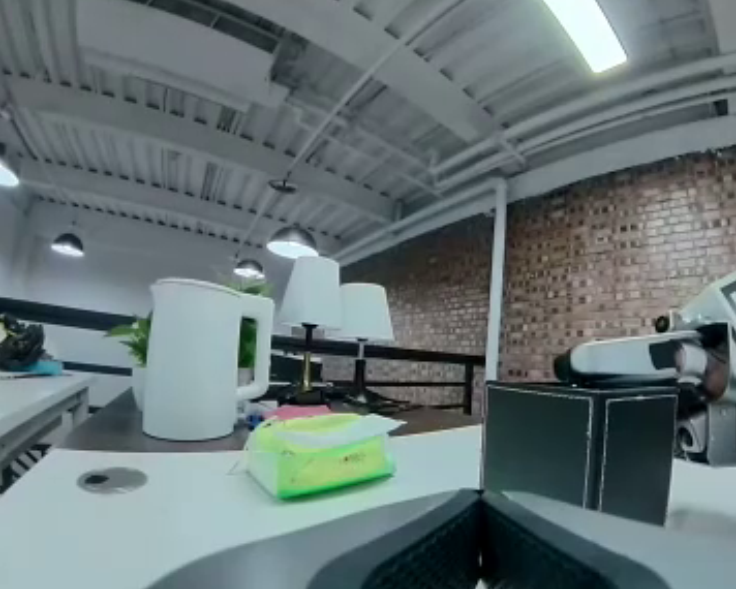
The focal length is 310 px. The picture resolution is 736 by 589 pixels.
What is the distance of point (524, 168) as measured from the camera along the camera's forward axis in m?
2.788

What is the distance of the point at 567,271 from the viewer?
2.256m

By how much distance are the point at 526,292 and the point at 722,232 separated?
1.694 m

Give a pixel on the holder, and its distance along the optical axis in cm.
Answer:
(579,447), 11.4 cm

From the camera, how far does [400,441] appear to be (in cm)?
47.7

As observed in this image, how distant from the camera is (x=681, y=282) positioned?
146.8cm

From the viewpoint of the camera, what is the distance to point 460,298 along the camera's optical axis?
3.197 m

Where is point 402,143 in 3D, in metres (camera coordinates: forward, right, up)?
(3.133, 0.283, 1.554)

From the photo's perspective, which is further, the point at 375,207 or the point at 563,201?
the point at 375,207

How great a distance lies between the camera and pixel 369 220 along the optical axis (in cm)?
516.1

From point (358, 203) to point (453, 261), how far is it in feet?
5.183

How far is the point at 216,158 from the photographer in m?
3.367

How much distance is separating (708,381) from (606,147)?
119.07 inches

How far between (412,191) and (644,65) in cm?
302.3

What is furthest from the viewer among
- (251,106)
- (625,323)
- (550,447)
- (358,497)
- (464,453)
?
(251,106)

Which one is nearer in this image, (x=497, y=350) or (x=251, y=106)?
(x=497, y=350)

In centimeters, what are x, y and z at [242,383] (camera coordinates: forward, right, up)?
(66.8, -27.2, -18.0)

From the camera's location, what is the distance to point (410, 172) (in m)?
3.650
